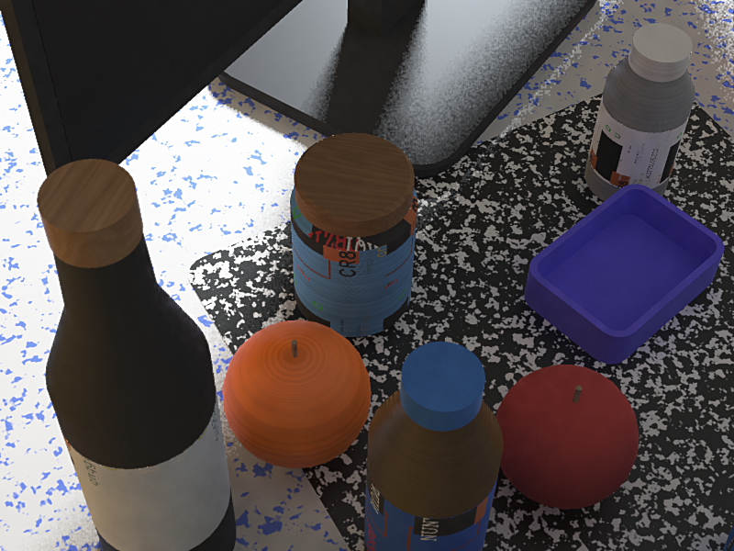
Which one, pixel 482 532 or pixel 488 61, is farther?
pixel 488 61

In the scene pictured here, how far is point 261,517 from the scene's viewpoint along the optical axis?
557 millimetres

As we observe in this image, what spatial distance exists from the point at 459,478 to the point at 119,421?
12.5 cm

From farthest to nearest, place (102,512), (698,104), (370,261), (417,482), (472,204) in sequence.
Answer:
(698,104), (472,204), (370,261), (102,512), (417,482)

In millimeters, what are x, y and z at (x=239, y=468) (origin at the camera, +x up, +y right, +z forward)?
(-91, -60, 572)

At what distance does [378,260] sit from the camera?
0.568 m

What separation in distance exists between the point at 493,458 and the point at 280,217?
25.5 centimetres

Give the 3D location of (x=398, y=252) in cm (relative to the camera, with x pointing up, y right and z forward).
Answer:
(1.1, 1.5, 57.3)

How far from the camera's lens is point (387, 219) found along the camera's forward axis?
55.2 centimetres

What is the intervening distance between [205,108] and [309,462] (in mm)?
264

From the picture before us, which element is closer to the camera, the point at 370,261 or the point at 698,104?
the point at 370,261

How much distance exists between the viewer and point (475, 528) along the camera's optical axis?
48.3 cm

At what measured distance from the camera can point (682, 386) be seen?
1.985 feet

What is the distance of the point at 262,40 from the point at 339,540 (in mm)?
331

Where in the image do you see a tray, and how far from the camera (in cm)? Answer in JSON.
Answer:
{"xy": [622, 273], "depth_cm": 64.5}

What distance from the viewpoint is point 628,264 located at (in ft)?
2.129

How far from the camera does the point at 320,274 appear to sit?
1.900 feet

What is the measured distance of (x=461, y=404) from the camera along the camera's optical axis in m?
0.424
